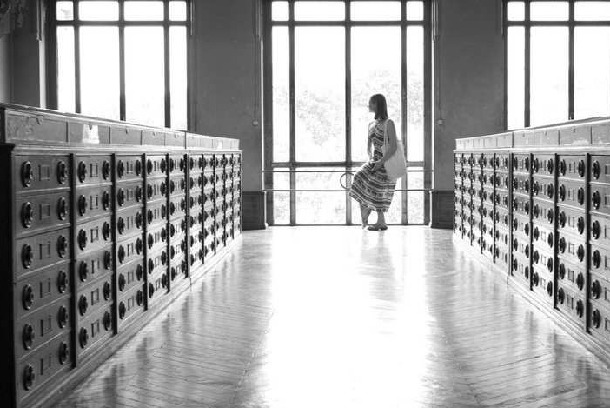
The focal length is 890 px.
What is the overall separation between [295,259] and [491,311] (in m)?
3.64

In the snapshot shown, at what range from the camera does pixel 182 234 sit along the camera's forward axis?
7898 millimetres

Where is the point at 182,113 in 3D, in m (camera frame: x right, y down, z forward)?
(-1.98, -1.47, 14.70)

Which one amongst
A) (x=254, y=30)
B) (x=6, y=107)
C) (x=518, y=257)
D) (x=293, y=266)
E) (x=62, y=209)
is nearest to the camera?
(x=6, y=107)

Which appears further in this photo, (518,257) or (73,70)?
(73,70)

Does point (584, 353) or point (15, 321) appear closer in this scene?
point (15, 321)

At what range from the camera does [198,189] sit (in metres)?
8.85

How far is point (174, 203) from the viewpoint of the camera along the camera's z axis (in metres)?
7.54

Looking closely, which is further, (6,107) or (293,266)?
(293,266)

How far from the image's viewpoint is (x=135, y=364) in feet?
16.4

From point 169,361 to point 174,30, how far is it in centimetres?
1034

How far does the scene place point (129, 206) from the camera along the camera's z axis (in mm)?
5823

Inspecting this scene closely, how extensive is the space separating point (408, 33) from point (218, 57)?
3.10m

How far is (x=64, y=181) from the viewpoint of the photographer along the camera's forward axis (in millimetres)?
4391

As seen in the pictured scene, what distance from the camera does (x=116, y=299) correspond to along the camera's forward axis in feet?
17.8

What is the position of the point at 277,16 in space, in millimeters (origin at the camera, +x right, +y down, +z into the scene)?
(-439, -3040, 14597)

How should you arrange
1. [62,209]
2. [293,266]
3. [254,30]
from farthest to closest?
[254,30], [293,266], [62,209]

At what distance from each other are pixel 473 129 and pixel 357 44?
2.35 m

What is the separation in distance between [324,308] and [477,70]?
851 centimetres

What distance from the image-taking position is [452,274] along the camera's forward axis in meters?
8.46

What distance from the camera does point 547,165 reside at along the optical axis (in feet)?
20.7

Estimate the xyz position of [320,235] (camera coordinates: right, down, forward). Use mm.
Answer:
(220, 445, 12721)

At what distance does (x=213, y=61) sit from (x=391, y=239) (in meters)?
4.44
